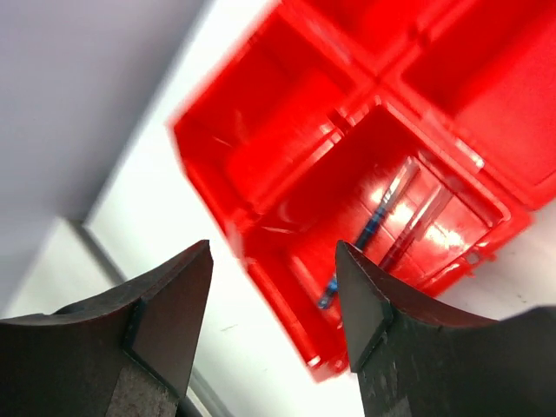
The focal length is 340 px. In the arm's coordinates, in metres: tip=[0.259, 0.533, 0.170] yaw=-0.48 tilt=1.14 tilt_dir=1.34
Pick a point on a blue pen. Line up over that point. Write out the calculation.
Blue pen: pixel (369, 228)
Where the gripper would land: (368, 263)
Gap right in the image ≈ 0.005 m
Gap up in the image ≈ 0.027 m
Image right, in the arm's axes = (cos(yaw), sin(yaw)) = (cos(-0.48), sin(-0.48)) = (0.887, -0.462)
Image up, in the arm's axes = (-sin(yaw), cos(yaw)) = (0.462, 0.887)
Move = gap right × image right + gap up × image up = 0.005 × (0.887, -0.462) + 0.027 × (0.462, 0.887) = (0.017, 0.022) m
Goal = tip + move = (0.259, 0.533) + (0.017, 0.022) = (0.276, 0.555) m
Distance to move = √(0.017² + 0.022²) = 0.028 m
Lined up before moving (within 0.02 m)? 0.028 ≥ 0.02, so no
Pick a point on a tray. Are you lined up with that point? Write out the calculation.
Tray: pixel (261, 147)
Where the gripper would land: (368, 263)
Gap right in the image ≈ -0.100 m
Gap up in the image ≈ 0.117 m
Image right, in the arm's axes = (cos(yaw), sin(yaw)) = (cos(-0.48), sin(-0.48)) = (0.887, -0.462)
Image up, in the arm's axes = (-sin(yaw), cos(yaw)) = (0.462, 0.887)
Move = gap right × image right + gap up × image up = -0.100 × (0.887, -0.462) + 0.117 × (0.462, 0.887) = (-0.035, 0.150) m
Goal = tip + move = (0.259, 0.533) + (-0.035, 0.150) = (0.224, 0.683) m
Distance to move = √((-0.035)² + 0.150²) = 0.154 m
Lined up (within 0.02 m)? 0.154 ≥ 0.02, so no
